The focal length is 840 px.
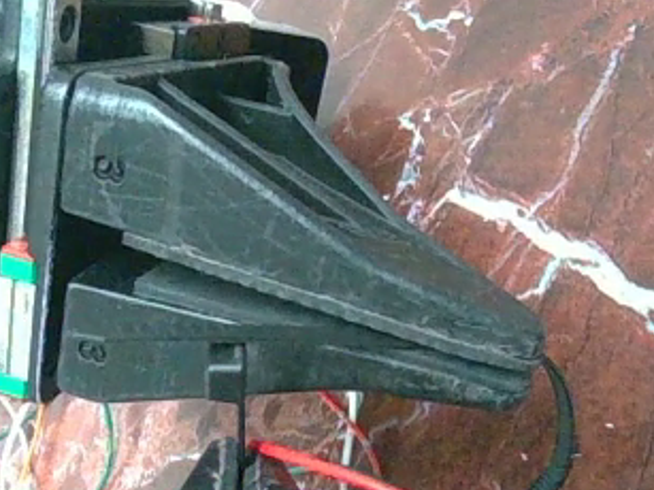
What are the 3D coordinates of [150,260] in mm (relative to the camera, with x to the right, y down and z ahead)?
(-32, 3, 148)

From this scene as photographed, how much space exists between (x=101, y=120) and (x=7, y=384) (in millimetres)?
53

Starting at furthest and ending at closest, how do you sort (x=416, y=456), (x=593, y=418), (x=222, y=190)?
(x=416, y=456)
(x=593, y=418)
(x=222, y=190)

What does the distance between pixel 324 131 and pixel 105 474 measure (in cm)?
13.5

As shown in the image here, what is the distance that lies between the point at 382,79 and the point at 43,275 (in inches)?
6.03

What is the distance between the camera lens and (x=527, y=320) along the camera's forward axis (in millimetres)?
129

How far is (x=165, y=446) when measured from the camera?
10.05 inches

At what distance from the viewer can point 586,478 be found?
6.40 inches

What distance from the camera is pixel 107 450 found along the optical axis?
0.910 feet

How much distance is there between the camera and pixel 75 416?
302mm

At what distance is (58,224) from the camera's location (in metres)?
0.136

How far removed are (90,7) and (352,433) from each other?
115 mm

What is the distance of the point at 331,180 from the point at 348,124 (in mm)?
103

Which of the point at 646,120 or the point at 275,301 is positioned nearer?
the point at 275,301

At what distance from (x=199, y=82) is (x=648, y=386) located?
0.106 meters

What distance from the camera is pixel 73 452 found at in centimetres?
29.1

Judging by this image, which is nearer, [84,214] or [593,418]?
[84,214]

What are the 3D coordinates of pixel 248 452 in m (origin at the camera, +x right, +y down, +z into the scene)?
(-0.013, 0.034, 0.135)

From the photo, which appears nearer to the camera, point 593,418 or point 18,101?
point 18,101

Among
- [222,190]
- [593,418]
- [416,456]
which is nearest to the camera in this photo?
[222,190]

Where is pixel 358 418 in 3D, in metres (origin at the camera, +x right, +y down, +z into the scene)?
(0.008, 0.044, 0.208)

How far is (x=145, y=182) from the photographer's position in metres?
0.129

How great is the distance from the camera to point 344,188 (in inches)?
6.43
